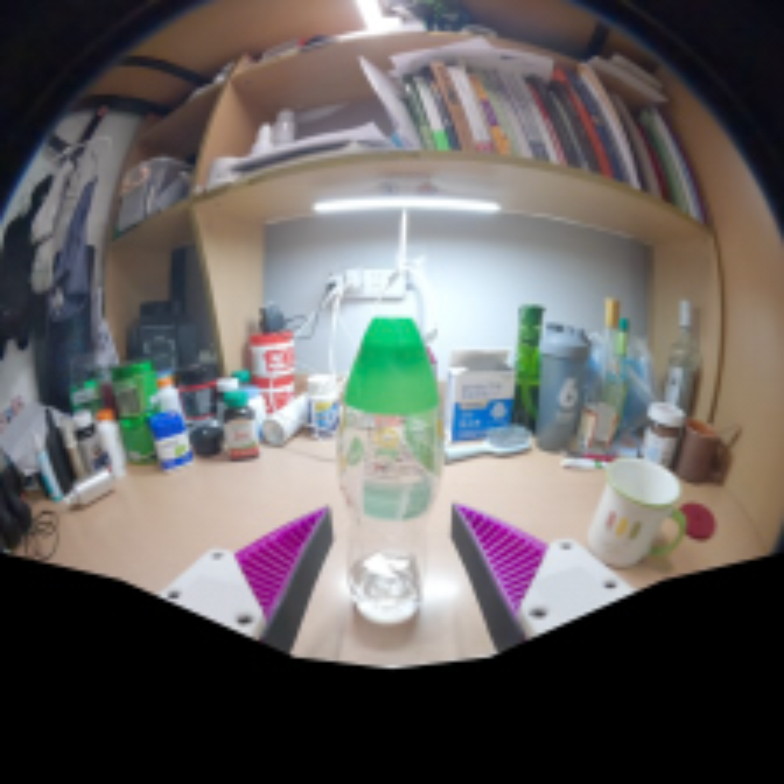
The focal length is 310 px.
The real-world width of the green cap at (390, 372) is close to 0.04 meters.
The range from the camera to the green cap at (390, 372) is 0.15 meters.
